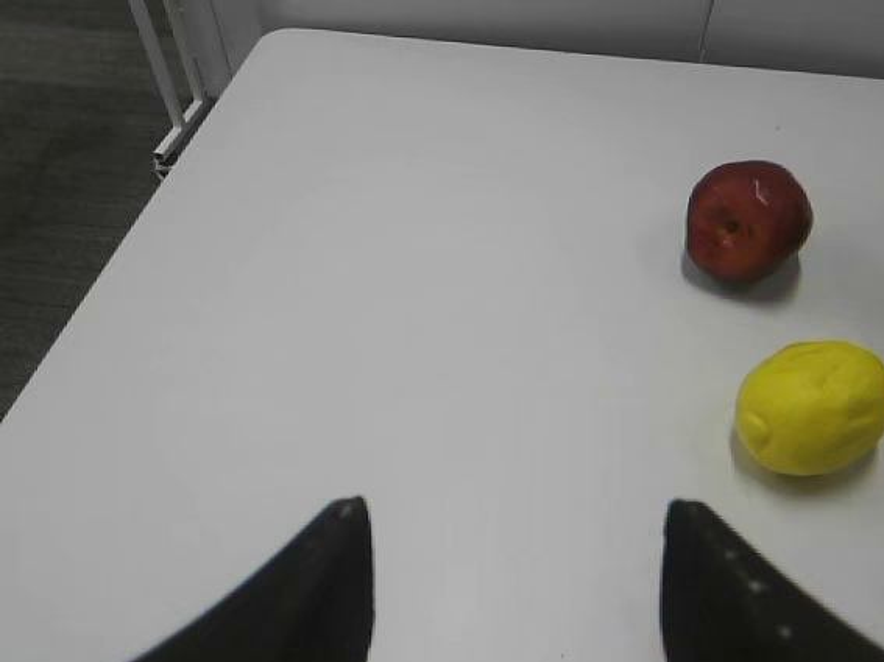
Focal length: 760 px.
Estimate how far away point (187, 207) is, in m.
0.498
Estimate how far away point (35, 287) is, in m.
1.469
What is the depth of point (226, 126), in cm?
55.4
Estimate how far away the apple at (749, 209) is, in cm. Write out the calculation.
Physical span: about 6.6 cm
Edge pixels: (749, 161), (749, 282)
Span in the image = 282 - 161 = 121 px
Depth = focal length * physical span / span in the image = 760 * 6.6 / 121 = 41.5 cm
